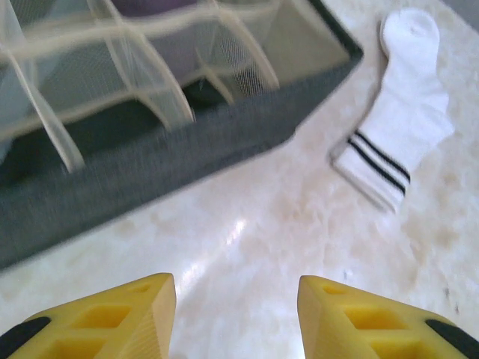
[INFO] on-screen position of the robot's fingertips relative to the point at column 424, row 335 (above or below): above
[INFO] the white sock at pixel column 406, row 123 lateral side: right
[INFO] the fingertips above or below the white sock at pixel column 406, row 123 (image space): below
